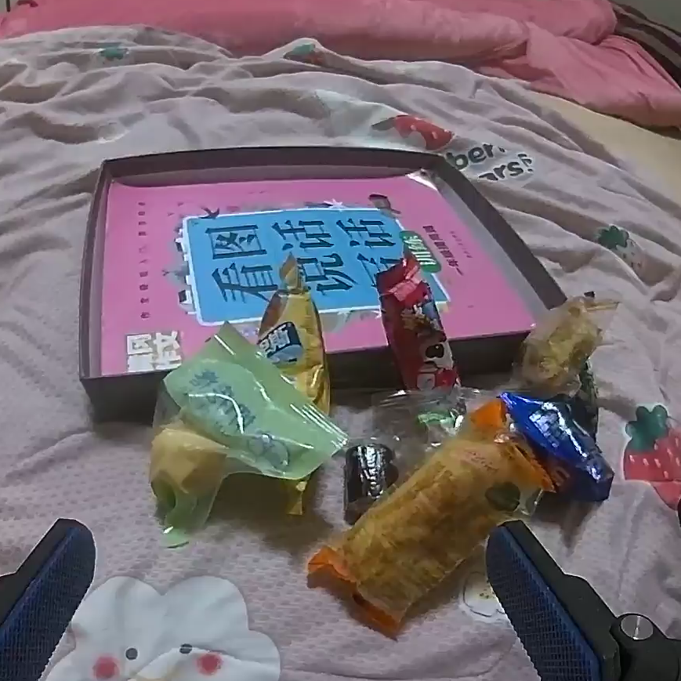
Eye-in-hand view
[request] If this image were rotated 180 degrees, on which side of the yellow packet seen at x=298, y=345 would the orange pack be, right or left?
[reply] left
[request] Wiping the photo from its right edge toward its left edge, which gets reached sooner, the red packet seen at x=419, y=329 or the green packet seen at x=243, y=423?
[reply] the red packet
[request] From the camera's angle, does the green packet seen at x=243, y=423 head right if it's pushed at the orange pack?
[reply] yes
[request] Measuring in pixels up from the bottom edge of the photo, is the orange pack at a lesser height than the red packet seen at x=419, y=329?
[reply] yes
